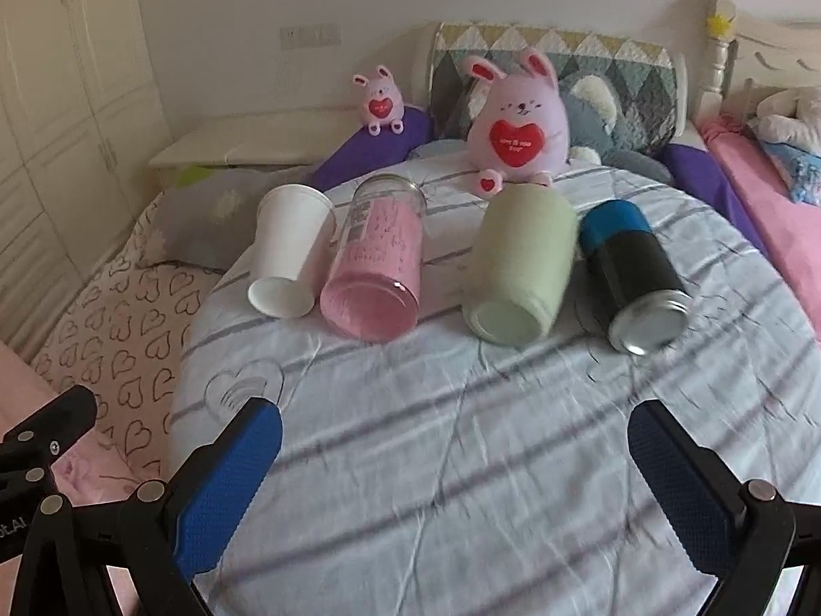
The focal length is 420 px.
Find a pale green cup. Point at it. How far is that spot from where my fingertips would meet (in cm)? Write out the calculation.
Where the fingertips would meet: pixel (455, 400), depth ≈ 12.9 cm
Pale green cup: pixel (525, 242), depth ≈ 28.0 cm
Forward = object depth - fingertip depth = 28.0 - 12.9 = 15.1 cm
Right of the fingertips ≈ 4.9 cm
Down from the fingertips ≈ -6.7 cm
Total distance = √(forward² + right² + down²) = √(15.1² + 4.9² + (-6.7)²) = 17.2 cm
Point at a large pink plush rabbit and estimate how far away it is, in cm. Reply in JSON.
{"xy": [518, 139], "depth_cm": 41.5}
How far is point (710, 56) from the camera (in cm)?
90.6
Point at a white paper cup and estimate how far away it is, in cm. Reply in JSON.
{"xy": [297, 221], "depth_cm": 31.3}
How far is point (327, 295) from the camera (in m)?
0.274
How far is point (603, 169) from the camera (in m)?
0.488
